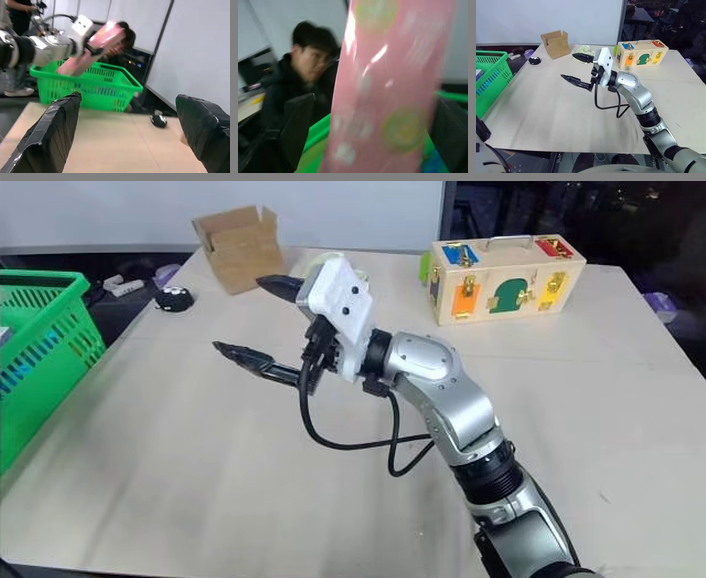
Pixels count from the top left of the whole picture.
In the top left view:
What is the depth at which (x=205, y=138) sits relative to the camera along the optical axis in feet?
0.223

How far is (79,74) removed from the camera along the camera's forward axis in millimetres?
546

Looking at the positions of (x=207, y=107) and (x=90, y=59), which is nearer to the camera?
(x=207, y=107)

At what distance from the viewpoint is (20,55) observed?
27.5cm

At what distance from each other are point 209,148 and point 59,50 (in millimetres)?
349

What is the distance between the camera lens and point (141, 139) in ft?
1.525

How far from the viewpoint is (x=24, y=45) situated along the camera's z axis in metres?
0.278

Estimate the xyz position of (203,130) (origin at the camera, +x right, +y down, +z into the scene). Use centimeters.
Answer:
(4.4, 2.1, 7.0)

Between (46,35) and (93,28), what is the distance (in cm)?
14.0

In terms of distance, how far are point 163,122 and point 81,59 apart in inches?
15.20

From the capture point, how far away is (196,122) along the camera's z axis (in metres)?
0.076

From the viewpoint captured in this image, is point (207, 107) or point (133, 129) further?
point (133, 129)

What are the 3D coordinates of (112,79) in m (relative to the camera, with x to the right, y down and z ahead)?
(-0.008, -0.040, 0.797)

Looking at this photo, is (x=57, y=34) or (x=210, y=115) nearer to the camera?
(x=210, y=115)

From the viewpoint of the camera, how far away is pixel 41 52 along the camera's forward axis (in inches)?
12.08

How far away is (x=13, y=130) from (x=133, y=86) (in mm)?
408

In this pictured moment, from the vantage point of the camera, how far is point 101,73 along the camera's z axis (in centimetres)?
78.1
